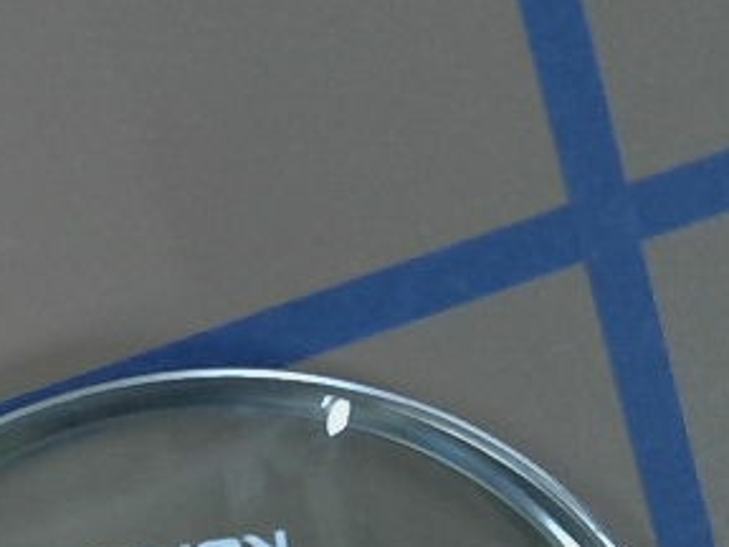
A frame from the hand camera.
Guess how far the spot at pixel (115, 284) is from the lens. The spot at pixel (115, 284) sits 19.0 cm from the camera.
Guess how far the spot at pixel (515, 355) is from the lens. The spot at pixel (515, 355) sits 20.6 cm from the camera.
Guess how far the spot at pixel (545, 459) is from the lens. The spot at pixel (545, 459) sits 20.9 cm from the camera.
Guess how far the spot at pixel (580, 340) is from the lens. The spot at pixel (580, 340) sits 20.9 cm from the camera.
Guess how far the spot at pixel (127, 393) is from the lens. The spot at pixel (127, 393) sits 19.1 cm from the camera.
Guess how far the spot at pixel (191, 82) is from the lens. The spot at pixel (191, 82) sits 19.0 cm from the camera.
